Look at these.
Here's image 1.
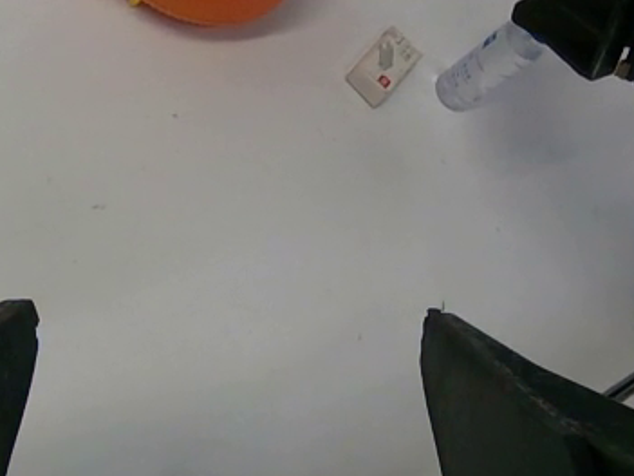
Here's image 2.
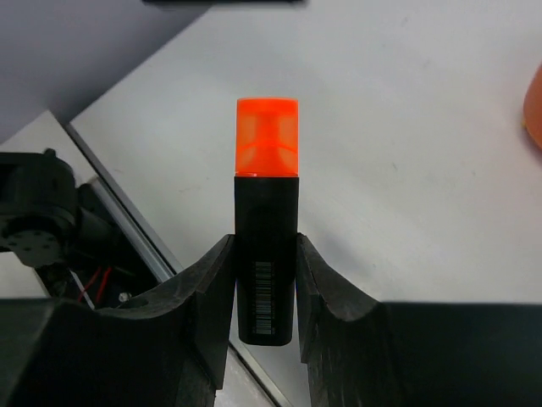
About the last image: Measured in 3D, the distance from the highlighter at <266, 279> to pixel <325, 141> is 28 centimeters.
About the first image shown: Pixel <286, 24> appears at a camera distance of 49 centimeters.
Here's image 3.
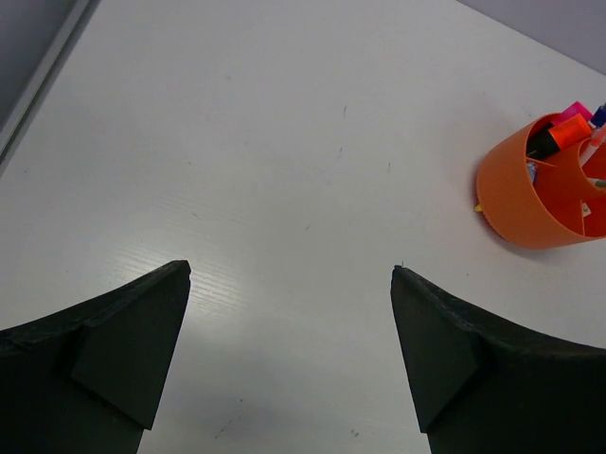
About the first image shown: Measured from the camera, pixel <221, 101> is 45 centimeters away.
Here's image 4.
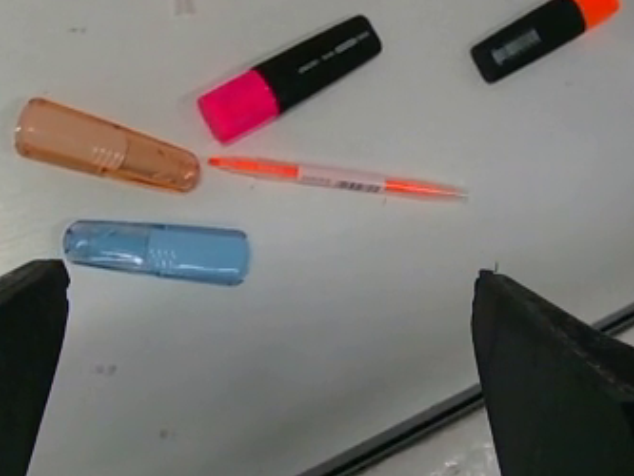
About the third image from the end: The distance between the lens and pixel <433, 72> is 40 centimeters.
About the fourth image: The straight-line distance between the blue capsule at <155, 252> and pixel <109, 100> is 8 centimeters.
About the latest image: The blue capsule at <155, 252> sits 34 centimeters from the camera.
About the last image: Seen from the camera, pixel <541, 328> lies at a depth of 11 centimeters.
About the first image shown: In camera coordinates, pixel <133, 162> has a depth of 41 centimeters.
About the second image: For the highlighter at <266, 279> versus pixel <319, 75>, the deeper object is pixel <319, 75>.
